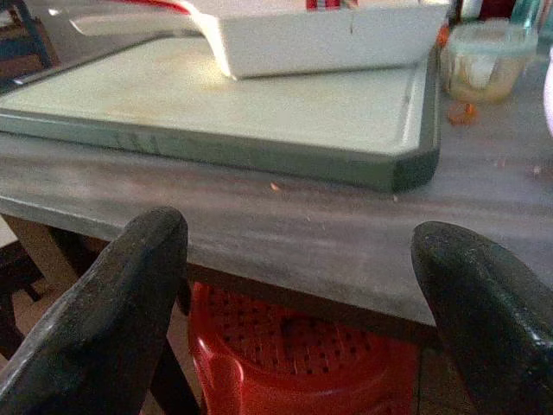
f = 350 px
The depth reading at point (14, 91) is thirty-three centimetres.
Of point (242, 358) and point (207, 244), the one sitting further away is point (242, 358).
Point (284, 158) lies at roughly twenty-one centimetres from the camera.
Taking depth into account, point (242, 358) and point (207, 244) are thirty-one centimetres apart.
